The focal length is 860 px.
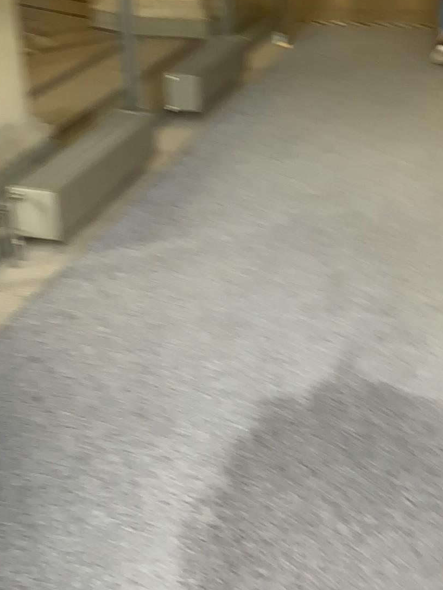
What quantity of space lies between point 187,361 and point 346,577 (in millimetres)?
1033

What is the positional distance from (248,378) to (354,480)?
1.88 feet

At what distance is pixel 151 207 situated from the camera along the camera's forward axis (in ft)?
13.3

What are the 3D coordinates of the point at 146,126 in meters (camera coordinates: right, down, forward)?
(-0.37, -0.85, 4.35)

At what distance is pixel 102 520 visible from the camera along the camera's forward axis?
7.05 ft

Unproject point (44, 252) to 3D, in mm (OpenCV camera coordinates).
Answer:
(-723, -175, 3571)

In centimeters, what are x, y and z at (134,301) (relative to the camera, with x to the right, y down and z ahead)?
(-32, 2, 320)

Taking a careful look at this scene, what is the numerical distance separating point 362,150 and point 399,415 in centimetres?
251

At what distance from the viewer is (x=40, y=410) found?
2.58 m

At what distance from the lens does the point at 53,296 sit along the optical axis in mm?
3243

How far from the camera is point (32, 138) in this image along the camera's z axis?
14.8 feet

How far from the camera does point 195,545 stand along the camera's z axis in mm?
2064

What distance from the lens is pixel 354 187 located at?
4.24 meters

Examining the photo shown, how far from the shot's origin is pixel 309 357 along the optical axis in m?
2.81

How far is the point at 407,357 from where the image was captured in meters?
2.80
